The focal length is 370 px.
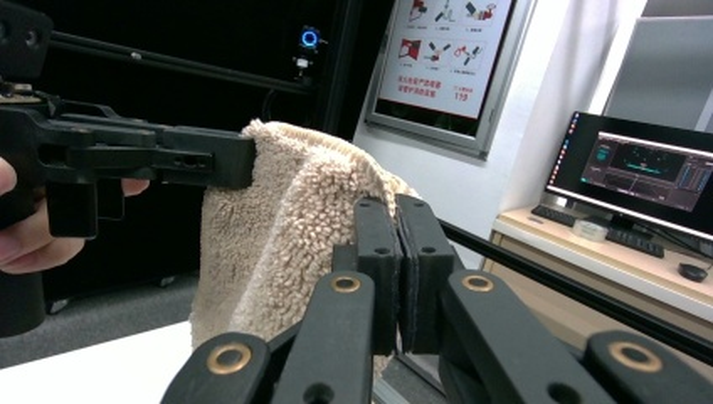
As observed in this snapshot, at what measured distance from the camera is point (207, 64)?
4.017ft

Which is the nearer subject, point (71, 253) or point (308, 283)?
point (308, 283)

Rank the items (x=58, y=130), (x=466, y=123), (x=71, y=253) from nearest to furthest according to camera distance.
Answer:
1. (x=58, y=130)
2. (x=71, y=253)
3. (x=466, y=123)

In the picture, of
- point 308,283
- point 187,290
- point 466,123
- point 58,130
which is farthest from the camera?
point 187,290

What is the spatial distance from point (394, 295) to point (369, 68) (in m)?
1.536

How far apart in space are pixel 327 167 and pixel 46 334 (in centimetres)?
174.3

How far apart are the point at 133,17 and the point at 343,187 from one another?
126.5cm

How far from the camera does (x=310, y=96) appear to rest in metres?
1.575

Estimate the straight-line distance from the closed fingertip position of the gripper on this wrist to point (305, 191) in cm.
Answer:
2.9

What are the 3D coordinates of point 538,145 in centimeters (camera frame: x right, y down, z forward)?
(70.3, -21.5, 139.8)

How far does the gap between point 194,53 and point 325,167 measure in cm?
130.4

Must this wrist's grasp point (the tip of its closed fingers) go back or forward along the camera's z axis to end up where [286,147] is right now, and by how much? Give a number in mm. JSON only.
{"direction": "forward", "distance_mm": 54}

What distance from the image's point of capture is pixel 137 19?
3.520 feet

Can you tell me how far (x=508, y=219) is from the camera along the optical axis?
1.326 metres

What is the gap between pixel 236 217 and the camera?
176 millimetres

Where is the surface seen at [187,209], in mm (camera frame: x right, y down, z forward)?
(-782, 37, 1693)

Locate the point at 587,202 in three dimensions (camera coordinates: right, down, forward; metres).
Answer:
(0.955, 0.005, 1.496)

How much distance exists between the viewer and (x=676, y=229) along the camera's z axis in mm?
1300

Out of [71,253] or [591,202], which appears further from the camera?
[591,202]

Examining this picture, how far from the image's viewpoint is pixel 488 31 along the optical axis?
1.317m

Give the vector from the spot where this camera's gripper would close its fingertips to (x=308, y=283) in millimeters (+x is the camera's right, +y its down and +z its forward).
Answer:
(-23, 18, -2)

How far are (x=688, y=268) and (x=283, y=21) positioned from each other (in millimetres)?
1569

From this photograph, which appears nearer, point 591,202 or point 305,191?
point 305,191

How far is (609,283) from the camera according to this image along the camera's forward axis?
1.103 m

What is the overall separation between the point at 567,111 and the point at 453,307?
66.96 inches

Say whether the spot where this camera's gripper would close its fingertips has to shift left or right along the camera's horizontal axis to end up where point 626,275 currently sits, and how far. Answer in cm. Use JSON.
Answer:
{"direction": "right", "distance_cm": 78.2}

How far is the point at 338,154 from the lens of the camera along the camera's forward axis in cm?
13.9
